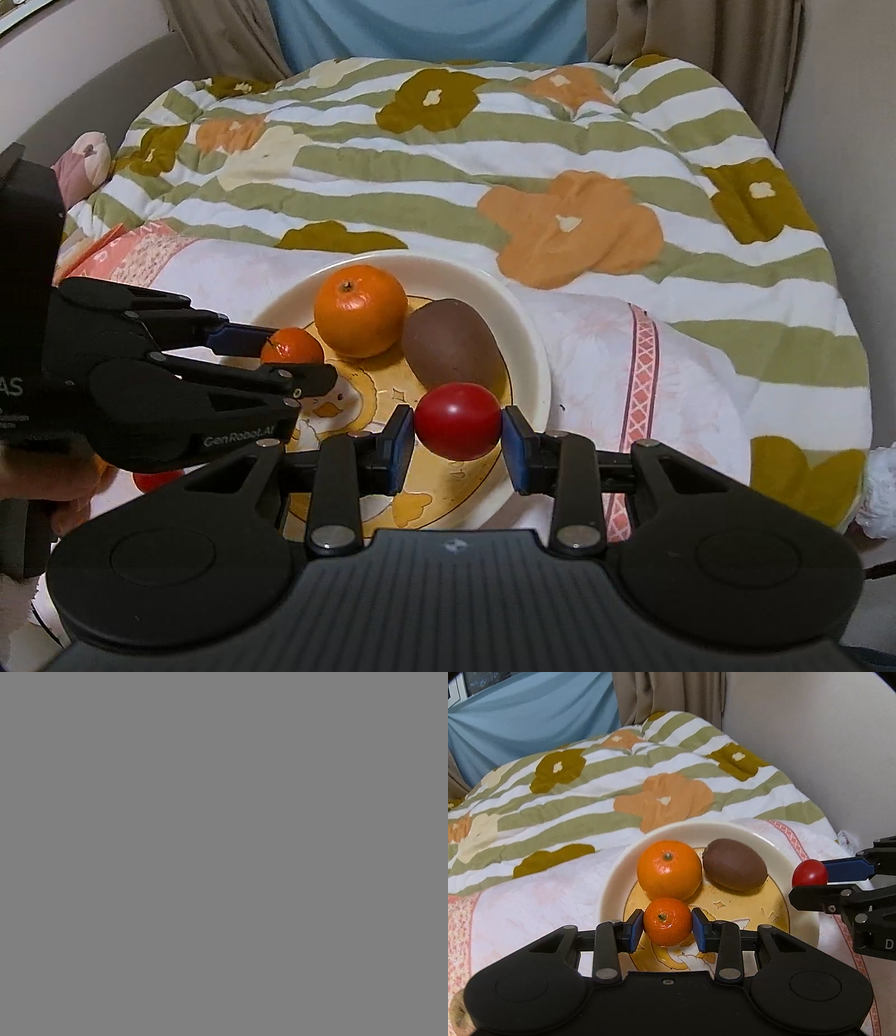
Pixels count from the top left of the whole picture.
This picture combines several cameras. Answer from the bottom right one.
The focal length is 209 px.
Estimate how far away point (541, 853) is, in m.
0.48
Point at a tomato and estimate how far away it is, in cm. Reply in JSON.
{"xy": [809, 873], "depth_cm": 12.4}
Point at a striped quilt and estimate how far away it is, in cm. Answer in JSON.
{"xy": [604, 790], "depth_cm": 59.9}
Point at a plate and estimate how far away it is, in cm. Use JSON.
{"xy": [613, 885], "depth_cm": 18.4}
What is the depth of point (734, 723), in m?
0.97
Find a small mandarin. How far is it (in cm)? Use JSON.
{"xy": [667, 921], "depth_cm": 13.1}
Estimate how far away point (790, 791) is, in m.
0.51
